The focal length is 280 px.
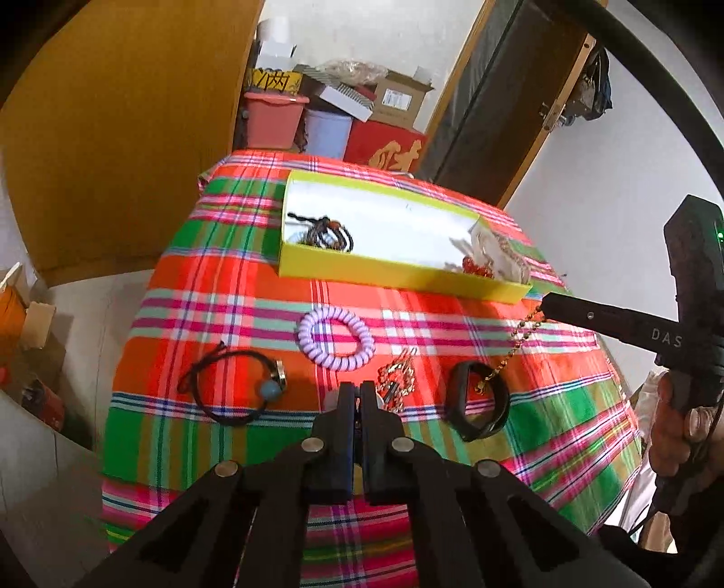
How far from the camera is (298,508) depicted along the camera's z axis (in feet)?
0.176

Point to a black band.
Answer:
(478, 407)

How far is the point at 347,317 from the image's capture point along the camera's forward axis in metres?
0.204

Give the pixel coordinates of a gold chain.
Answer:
(507, 358)

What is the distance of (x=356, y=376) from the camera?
18.2 centimetres

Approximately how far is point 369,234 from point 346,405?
23.0 centimetres

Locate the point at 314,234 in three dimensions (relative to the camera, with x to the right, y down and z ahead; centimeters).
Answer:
(-4.0, -7.3, 24.1)

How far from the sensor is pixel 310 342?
0.592ft

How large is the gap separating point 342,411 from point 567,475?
0.236 meters

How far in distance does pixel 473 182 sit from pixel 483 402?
221.6 centimetres

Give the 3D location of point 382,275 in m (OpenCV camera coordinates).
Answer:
(0.020, -0.034, 0.232)

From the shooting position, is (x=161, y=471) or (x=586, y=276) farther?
(x=586, y=276)

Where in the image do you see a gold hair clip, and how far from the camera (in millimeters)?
(398, 380), 188 millimeters

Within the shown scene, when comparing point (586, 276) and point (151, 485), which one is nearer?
point (151, 485)

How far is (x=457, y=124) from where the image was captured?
146.3 centimetres

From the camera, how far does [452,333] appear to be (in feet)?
0.771

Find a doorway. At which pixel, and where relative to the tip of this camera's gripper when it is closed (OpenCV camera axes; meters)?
[498,113], offset (0.993, -1.473, 1.271)

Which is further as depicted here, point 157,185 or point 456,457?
point 157,185

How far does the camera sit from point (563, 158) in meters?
1.309

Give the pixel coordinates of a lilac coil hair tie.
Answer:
[336,337]

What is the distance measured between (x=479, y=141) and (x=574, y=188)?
76.2cm

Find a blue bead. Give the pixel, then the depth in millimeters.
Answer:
(270, 390), 151 millimeters

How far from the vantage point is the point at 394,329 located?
21.9 cm
